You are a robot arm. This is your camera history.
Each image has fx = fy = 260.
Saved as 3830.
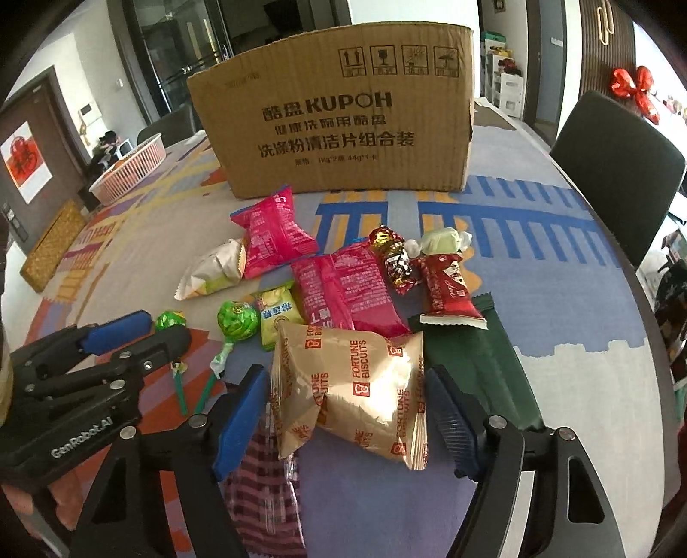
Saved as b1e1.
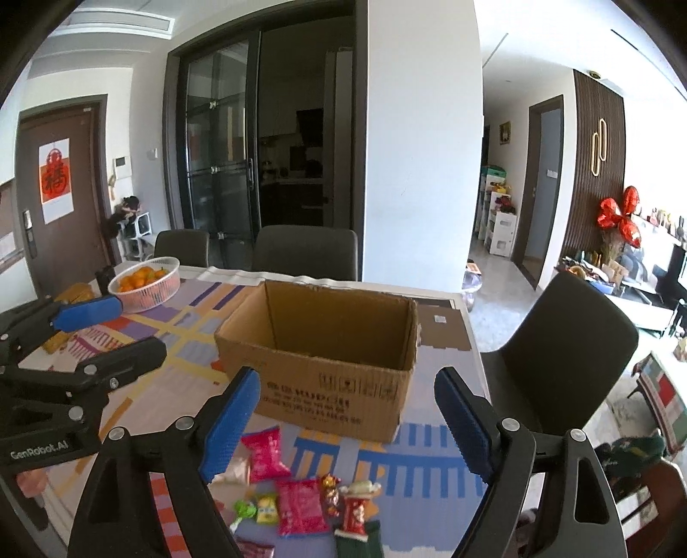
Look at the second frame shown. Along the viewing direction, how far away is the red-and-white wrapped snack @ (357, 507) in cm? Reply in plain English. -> About 22.2 cm.
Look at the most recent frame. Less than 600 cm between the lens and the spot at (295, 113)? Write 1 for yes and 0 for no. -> 1
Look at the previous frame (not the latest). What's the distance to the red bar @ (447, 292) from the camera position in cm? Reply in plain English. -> About 12.9 cm from the camera.
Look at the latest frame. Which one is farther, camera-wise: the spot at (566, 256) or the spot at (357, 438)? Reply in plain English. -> The spot at (566, 256), it's more distant.
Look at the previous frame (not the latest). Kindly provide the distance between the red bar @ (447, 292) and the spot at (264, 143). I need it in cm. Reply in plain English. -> Approximately 19.0 cm.
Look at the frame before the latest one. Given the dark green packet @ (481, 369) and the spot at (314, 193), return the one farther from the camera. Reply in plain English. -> The more distant is the spot at (314, 193).
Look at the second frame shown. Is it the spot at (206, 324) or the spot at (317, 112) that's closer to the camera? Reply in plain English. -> That would be the spot at (206, 324).
